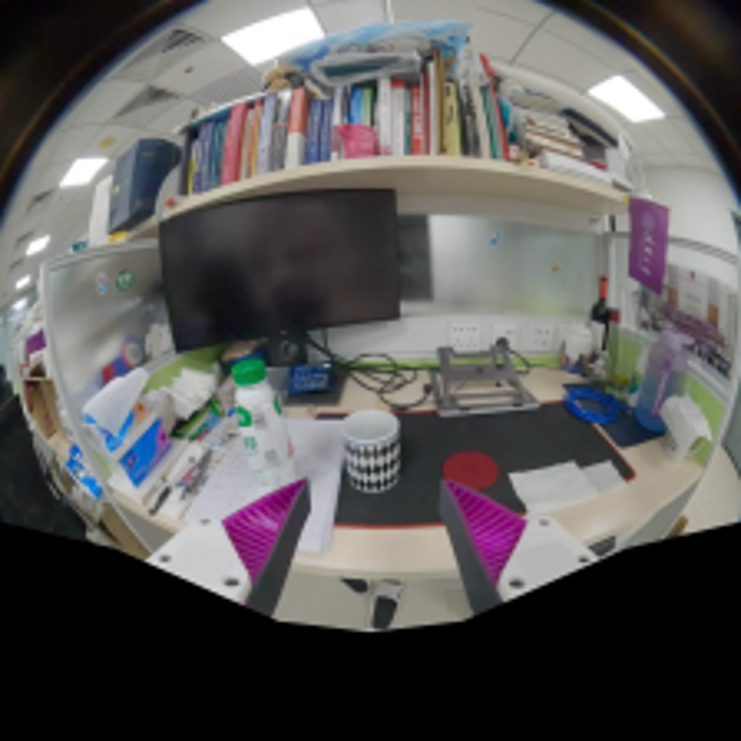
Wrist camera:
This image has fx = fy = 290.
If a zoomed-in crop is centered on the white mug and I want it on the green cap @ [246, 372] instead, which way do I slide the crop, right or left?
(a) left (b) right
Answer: a
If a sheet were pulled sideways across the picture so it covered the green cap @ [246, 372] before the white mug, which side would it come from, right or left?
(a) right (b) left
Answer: b
